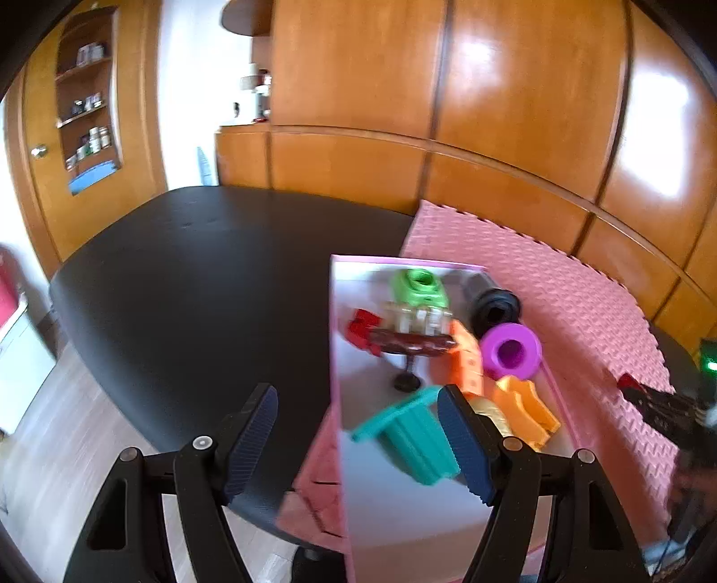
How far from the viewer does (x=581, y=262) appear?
18.89 inches

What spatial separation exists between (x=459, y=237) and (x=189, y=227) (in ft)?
1.715

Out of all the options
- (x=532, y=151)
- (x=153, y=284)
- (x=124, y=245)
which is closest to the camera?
(x=153, y=284)

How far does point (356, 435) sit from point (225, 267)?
1.069 ft

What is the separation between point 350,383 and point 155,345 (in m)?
0.237

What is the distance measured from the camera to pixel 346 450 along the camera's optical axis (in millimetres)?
176

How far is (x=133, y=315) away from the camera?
290mm

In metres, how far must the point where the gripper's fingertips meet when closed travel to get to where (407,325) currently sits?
0.071

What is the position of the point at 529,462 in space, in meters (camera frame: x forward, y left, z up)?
(0.062, -0.052, -0.045)

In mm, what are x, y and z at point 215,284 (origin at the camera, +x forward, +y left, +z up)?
(345, 195, 40)

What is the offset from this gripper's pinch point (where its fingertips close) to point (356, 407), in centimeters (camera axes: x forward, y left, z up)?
(7.1, 0.0, -3.7)

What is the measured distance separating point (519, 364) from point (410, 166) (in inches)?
18.22

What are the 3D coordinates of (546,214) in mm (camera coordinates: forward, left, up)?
(459, -404, 210)

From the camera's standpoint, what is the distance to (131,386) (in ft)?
0.728

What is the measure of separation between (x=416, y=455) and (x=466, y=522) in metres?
0.069

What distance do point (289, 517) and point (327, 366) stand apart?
0.472 feet

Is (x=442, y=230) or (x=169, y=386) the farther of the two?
(x=442, y=230)

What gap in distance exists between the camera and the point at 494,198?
490 mm

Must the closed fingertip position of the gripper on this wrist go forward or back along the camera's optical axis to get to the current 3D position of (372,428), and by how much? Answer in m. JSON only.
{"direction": "forward", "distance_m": 0.029}

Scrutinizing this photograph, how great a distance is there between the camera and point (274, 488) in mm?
167

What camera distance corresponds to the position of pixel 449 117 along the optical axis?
415 millimetres

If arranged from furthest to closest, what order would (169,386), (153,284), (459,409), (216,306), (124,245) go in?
(124,245)
(153,284)
(216,306)
(169,386)
(459,409)

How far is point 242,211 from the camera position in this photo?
533 mm

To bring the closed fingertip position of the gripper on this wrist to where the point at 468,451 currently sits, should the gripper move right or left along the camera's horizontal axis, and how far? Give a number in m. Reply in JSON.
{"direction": "right", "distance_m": 0.039}

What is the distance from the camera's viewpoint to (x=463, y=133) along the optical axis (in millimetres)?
427

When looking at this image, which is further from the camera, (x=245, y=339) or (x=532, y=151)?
(x=532, y=151)

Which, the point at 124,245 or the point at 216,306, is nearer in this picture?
the point at 216,306
